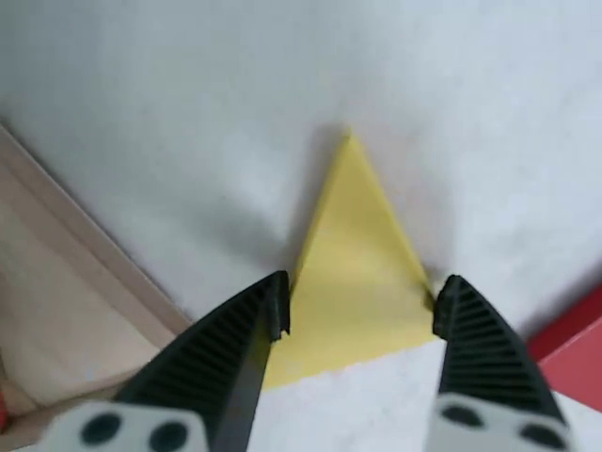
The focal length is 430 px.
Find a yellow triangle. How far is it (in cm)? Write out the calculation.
Pixel: (362, 247)
Opposite edges: (298, 259), (431, 296)
Apparent size = sqrt((431 - 298)**2 + (296 - 259)**2) = 138 px
Real size ~ 3.9 cm
Depth = focal length * real size / apparent size = 430 * 3.9 / 138 = 12.2 cm
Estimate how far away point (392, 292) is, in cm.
12.1
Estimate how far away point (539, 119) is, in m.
0.10
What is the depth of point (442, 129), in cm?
10.3
